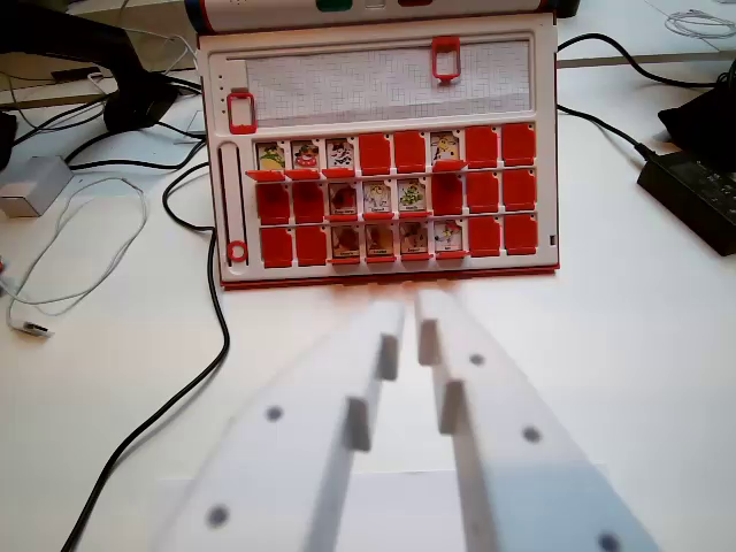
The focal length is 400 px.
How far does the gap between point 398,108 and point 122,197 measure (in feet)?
1.14

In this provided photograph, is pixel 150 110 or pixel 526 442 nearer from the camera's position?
pixel 526 442

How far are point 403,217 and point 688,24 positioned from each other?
72.4 centimetres

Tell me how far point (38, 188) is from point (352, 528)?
0.49 meters

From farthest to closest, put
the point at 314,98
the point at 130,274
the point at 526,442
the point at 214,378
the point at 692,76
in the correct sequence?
the point at 692,76, the point at 130,274, the point at 314,98, the point at 214,378, the point at 526,442

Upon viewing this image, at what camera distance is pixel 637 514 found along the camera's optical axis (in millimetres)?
238

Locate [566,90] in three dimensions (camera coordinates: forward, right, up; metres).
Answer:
(0.560, 0.272, 0.245)

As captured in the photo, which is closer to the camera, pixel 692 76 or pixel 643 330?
pixel 643 330

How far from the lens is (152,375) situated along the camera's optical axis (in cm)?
32.1

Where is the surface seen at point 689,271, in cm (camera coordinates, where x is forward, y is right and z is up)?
(35.0, 27.8, -0.7)

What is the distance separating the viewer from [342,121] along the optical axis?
0.35 metres

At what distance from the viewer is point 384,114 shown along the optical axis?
1.138ft

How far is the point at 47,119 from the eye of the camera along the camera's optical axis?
0.61 m

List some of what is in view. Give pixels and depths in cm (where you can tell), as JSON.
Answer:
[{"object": "black power brick", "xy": [696, 190], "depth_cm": 37.0}, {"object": "black cable", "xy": [227, 340]}, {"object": "white adapter", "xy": [32, 184], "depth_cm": 45.0}]

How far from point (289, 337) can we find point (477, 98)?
0.856ft

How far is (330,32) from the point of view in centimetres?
34.0

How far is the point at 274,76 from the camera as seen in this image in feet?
1.13

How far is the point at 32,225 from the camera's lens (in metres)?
0.45
